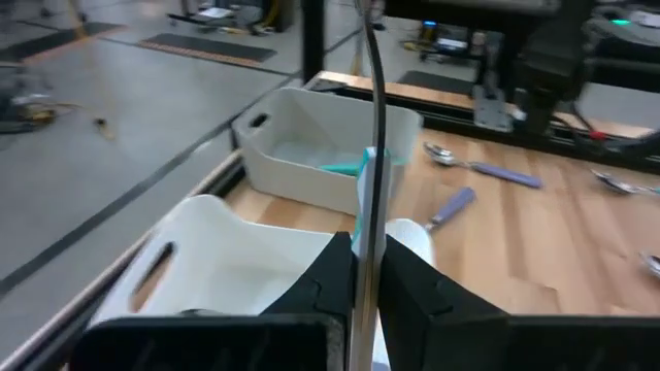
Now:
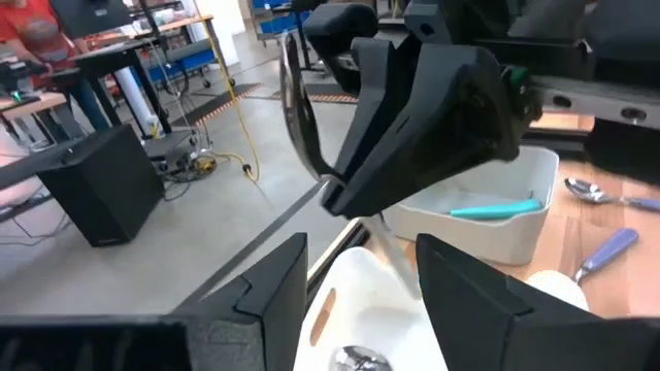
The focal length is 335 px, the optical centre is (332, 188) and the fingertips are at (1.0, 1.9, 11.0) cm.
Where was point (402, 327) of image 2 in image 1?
[258, 285]
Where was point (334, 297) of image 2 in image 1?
[172, 252]
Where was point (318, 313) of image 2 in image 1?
[144, 271]
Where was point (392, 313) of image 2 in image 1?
[250, 271]
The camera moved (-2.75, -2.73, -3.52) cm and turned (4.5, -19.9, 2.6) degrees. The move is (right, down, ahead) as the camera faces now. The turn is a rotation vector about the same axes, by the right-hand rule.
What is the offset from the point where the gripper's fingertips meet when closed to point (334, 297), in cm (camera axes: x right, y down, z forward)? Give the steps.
Same point in image 1: (172, 252)
Lens distortion: small
Without the rotation = (172, 252) rotated by (-4.5, 19.9, -2.6) degrees = (301, 277)
Shift in x = 301 - 334 = -33 px
Pixels from centre = 301 - 332 = -31 px
Depth = (focal length * move right - pixels from centre * move ahead) / shift = (335 * (-2.75) - (-31) * (-3.52)) / (-33) = (-921.25 - 109.12) / (-33) = -1030.37 / (-33) = 31.2 cm
Right of the camera = (x - centre x) * depth / focal length = (334 - 332) * 31.2 / 335 = 0.2 cm
Down from the camera = (y - centre y) * depth / focal length = (297 - 188) * 31.2 / 335 = 10.2 cm
Offset = (right, down, depth) - fingertips = (0.2, 10.2, 31.2) - (1.0, 1.9, 11.0) = (-0.8, 8.3, 20.2) cm
Between the fingers? no
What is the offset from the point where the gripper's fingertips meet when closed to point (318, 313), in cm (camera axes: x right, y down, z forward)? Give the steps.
Same point in image 1: (144, 271)
Lens distortion: small
Without the rotation = (144, 271) rotated by (-4.5, 19.9, -2.6) degrees = (278, 293)
Shift in x = 278 - 318 = -40 px
Pixels from centre = 278 - 332 = -54 px
Depth = (focal length * move right - pixels from centre * move ahead) / shift = (335 * (-2.75) - (-54) * (-3.52)) / (-40) = (-921.25 - 190.08) / (-40) = -1111.33 / (-40) = 27.8 cm
Right of the camera = (x - centre x) * depth / focal length = (318 - 332) * 27.8 / 335 = -1.2 cm
Down from the camera = (y - centre y) * depth / focal length = (313 - 188) * 27.8 / 335 = 10.4 cm
Offset = (right, down, depth) - fingertips = (-1.2, 10.4, 27.8) - (1.0, 1.9, 11.0) = (-2.2, 8.5, 16.8) cm
Between the fingers? no
